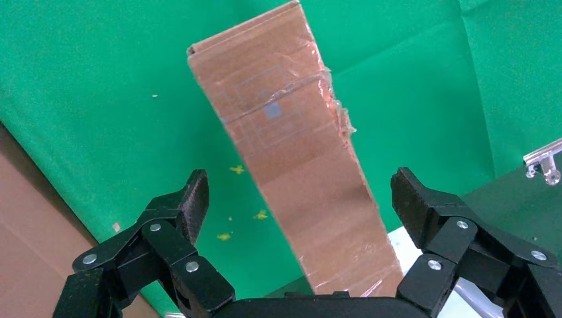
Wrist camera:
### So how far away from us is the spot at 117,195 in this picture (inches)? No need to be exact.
15 in.

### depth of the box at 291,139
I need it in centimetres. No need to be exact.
14 cm.

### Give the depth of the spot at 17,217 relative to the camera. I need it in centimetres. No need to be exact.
32 cm.

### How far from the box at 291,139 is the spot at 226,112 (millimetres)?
32 mm.

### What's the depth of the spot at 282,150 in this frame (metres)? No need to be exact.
0.14 m.

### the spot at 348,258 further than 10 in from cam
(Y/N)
N.

